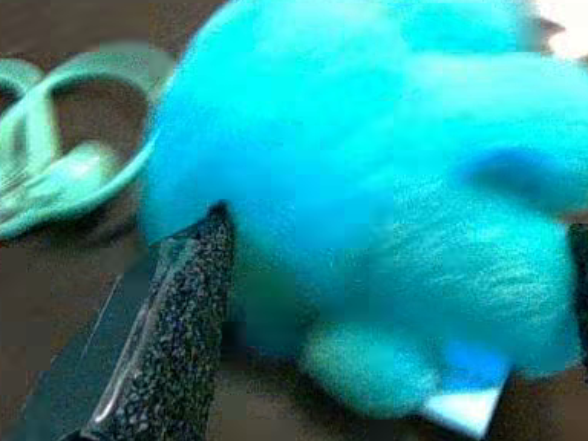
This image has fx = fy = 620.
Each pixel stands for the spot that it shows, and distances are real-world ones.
d(pixel [337, 239], pixel [432, 28]) ... 4.1 cm
est. distance the plush at [391, 221] to pixel [426, 83] ... 2.3 cm
distance camera to the plush at [391, 221] ... 9.5 cm
measured depth of pixel [337, 239] ... 9.9 cm
depth to pixel [284, 124] ... 10.0 cm
